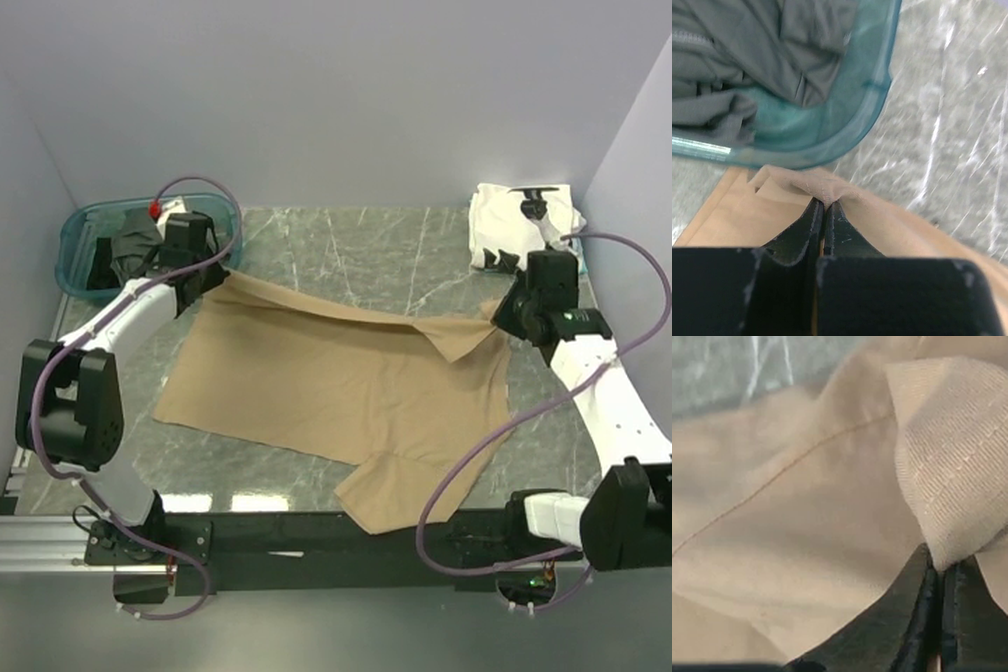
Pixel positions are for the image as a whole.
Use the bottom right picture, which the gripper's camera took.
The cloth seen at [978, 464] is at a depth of 142 mm.
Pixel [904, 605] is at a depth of 102 mm.
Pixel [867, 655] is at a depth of 82 mm.
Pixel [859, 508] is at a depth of 302 mm.
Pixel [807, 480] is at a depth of 315 mm.
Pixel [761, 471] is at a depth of 326 mm.
